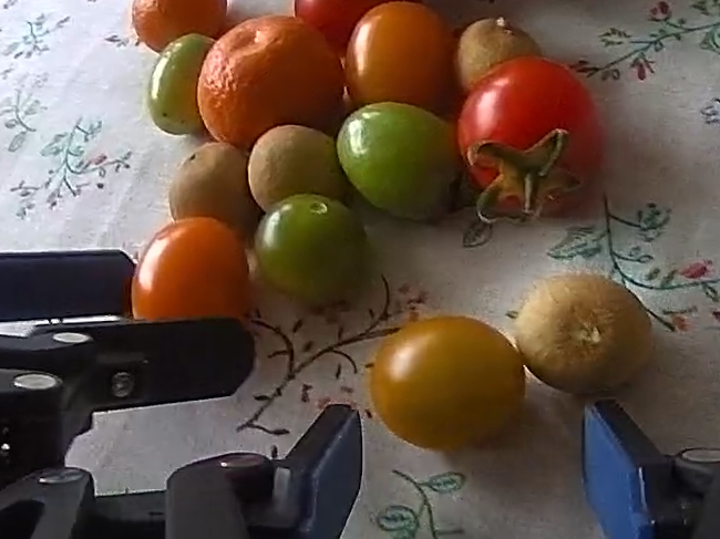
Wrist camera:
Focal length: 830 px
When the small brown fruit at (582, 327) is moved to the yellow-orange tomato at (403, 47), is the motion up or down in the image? up
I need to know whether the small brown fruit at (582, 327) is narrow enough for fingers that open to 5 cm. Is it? Yes.
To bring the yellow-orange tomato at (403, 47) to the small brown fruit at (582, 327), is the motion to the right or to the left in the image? right
